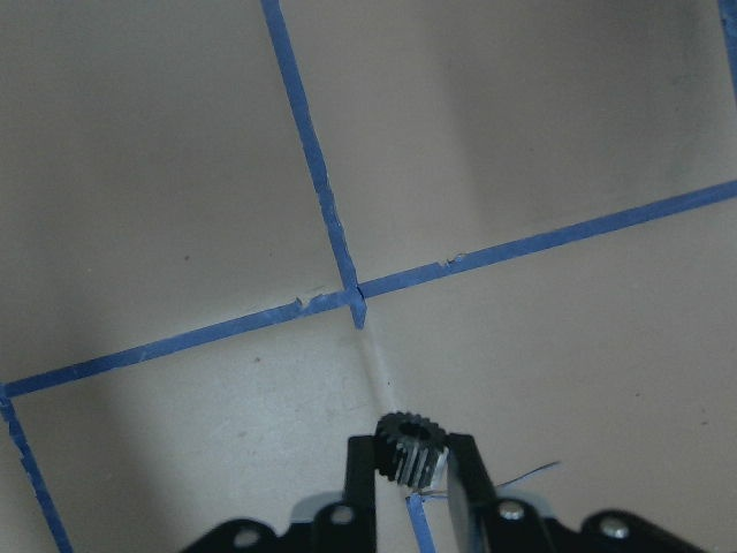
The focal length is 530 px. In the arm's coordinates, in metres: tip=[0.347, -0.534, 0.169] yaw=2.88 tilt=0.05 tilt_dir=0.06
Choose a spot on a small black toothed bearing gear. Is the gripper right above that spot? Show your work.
Small black toothed bearing gear: pixel (408, 440)
Going straight down, the gripper lands at: (411, 473)
Error right in the image ≈ -0.002 m
Error up in the image ≈ 0.014 m
Image right, in the arm's axes = (cos(yaw), sin(yaw)) = (cos(2.88), sin(2.88)) = (-0.966, 0.259)
Image up, in the arm's axes = (-sin(yaw), cos(yaw)) = (-0.259, -0.966)
Move = error right × image right + error up × image up = -0.002 × (-0.966, 0.259) + 0.014 × (-0.259, -0.966) = (-0.002, -0.014) m
Target = tip + move = (0.347, -0.534) + (-0.002, -0.014) = (0.345, -0.548) m
Distance to move = √((-0.002)² + (-0.014)²) = 0.014 m
Lined up (within 0.02 m)? 0.014 < 0.02, so yes
